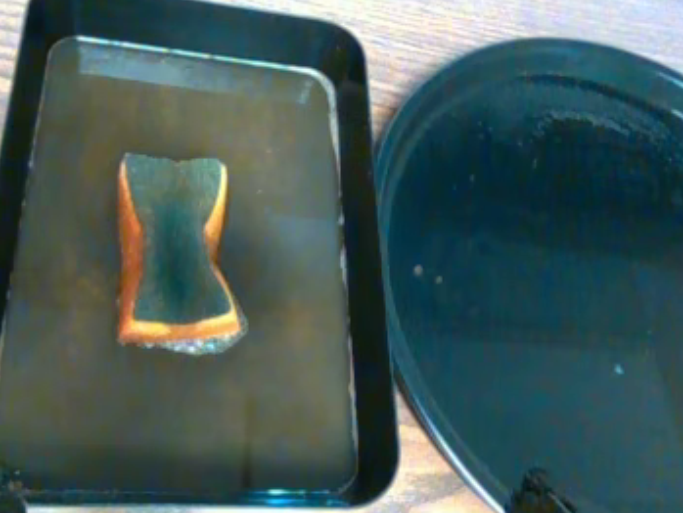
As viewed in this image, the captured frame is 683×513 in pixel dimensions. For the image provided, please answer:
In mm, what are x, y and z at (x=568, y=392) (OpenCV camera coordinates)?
(126, 77, 369)

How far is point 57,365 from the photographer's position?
28.4 centimetres

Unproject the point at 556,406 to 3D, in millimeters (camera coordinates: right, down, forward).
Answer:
(117, 83, 362)

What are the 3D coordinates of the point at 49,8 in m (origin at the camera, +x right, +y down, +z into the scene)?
(-0.161, -0.137, 0.338)

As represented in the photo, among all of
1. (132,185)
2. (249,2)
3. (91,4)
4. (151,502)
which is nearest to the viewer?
(151,502)

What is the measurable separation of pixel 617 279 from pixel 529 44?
0.560 feet

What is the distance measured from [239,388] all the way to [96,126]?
16.5 cm

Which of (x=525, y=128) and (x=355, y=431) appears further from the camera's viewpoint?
(x=525, y=128)

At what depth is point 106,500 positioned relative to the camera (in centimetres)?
26.5

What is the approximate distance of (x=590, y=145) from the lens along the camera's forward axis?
1.494ft

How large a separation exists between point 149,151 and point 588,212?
0.913 feet

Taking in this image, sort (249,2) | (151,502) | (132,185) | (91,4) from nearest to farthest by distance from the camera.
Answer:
(151,502)
(132,185)
(91,4)
(249,2)

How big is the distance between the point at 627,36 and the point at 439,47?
0.566 ft

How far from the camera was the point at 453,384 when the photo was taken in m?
0.347

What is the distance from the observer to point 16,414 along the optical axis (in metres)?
0.269

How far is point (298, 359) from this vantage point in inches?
12.82

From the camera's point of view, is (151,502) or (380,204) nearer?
(151,502)

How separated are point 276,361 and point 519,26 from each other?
0.325 meters

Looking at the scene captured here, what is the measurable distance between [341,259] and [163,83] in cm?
14.7

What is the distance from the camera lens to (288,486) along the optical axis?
297 millimetres

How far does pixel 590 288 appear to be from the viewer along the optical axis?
1.324 feet

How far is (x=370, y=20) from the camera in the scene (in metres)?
0.446
